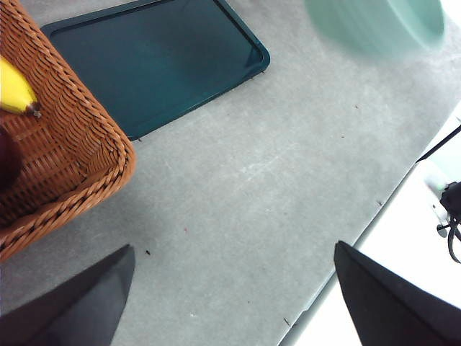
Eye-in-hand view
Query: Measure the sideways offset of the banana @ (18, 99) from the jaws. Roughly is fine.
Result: 186 mm left
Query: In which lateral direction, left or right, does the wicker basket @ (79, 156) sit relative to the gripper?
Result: left
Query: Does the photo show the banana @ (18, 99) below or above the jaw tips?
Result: above
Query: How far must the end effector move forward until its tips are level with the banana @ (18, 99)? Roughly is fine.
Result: 179 mm
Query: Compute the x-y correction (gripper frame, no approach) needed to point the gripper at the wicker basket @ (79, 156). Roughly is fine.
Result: 149 mm left, then 23 mm down
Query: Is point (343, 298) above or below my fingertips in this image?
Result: below
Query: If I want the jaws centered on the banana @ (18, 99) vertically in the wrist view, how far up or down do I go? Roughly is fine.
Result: 32 mm up
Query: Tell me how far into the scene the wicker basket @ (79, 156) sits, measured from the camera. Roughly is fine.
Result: 311 mm
